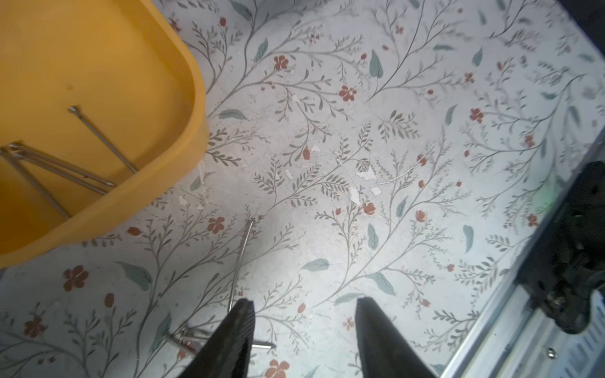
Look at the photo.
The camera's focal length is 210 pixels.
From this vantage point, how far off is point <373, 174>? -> 8.6 in or so.
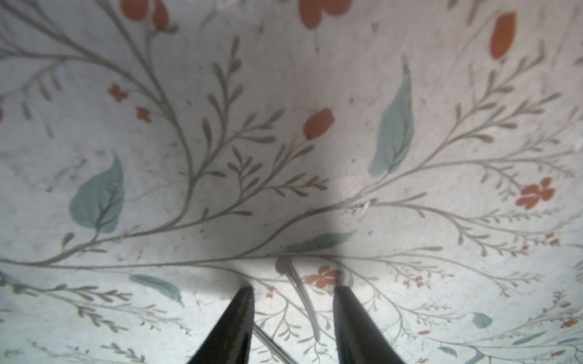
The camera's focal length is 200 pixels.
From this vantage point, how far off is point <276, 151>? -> 2.4 in or so.
